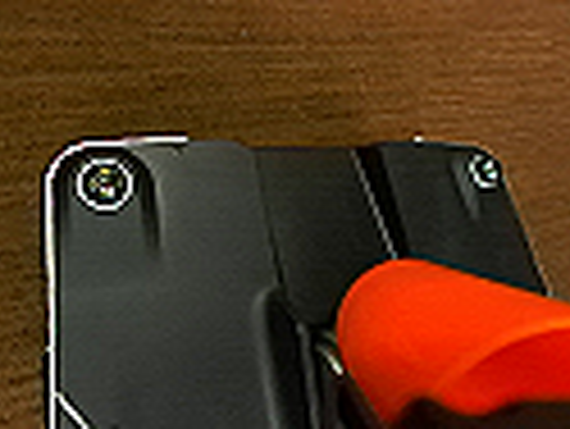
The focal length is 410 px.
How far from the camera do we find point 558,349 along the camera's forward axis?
0.534 feet

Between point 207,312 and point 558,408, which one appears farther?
point 207,312

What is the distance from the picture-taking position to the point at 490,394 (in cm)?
17.7

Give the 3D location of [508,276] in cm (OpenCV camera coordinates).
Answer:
(32.8, 9.1, 60.6)

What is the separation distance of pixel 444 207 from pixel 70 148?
49.6 cm

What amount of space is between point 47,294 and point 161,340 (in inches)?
4.64

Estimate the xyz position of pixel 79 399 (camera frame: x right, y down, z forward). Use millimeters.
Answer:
(-185, 167, 374)

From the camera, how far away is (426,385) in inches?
5.39

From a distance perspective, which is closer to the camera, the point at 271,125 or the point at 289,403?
the point at 289,403

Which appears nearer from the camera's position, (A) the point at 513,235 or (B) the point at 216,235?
(B) the point at 216,235

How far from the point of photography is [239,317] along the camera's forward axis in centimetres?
43.6

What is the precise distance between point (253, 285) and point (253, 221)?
75mm

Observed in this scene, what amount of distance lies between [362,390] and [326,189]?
45.7 centimetres

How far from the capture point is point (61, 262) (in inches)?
15.87

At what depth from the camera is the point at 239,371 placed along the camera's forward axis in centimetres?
41.8

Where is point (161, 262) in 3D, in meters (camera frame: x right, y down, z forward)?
(-0.128, 0.050, 0.433)

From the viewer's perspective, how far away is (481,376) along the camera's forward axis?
178 millimetres

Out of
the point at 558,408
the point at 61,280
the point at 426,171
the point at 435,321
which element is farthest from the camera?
the point at 426,171

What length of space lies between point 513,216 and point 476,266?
0.427 ft

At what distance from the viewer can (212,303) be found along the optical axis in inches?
17.06

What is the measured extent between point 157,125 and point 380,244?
35.0 centimetres

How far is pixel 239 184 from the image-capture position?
0.494m

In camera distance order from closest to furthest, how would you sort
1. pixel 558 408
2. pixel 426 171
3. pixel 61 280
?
pixel 558 408 < pixel 61 280 < pixel 426 171
